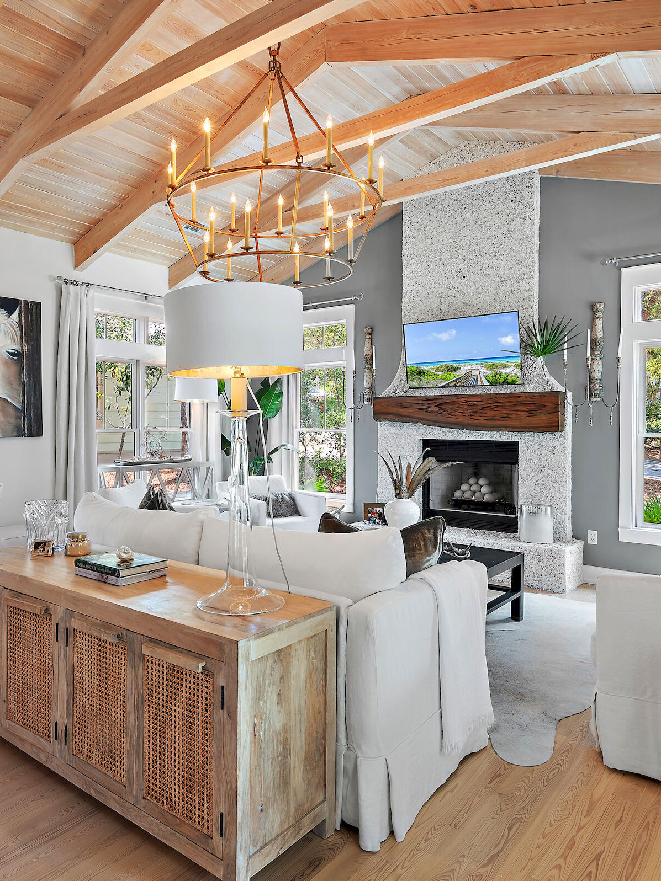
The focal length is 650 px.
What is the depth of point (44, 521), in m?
2.76
